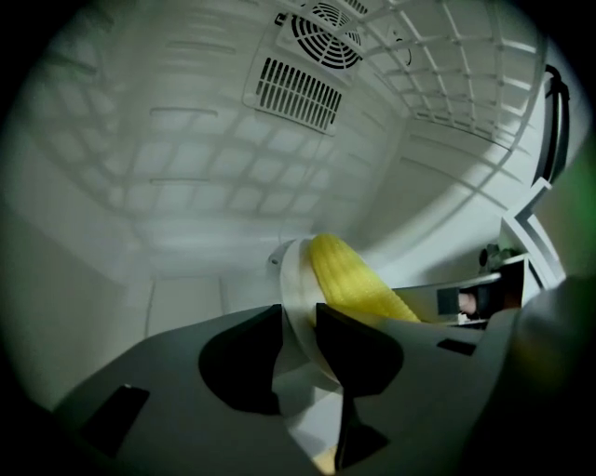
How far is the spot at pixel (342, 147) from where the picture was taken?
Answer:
Around 159 millimeters
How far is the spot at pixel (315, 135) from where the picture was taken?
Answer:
Around 137 millimeters
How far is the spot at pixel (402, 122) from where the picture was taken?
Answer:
Around 155 millimeters
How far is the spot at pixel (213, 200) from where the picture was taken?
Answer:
Around 130 millimeters
